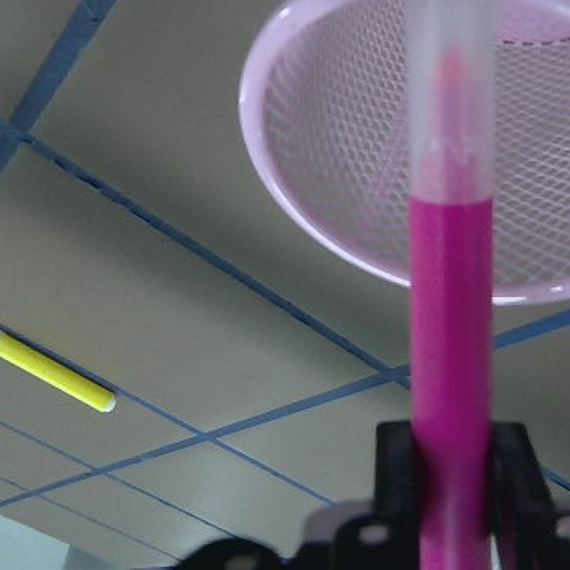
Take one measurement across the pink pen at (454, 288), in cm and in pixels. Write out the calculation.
True size ≈ 1.4 cm
Endpoints: (412, 288), (491, 288)
Apparent size = 491 − 412 = 79 px
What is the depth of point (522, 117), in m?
0.208
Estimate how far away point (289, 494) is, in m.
0.663
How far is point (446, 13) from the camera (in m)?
0.119
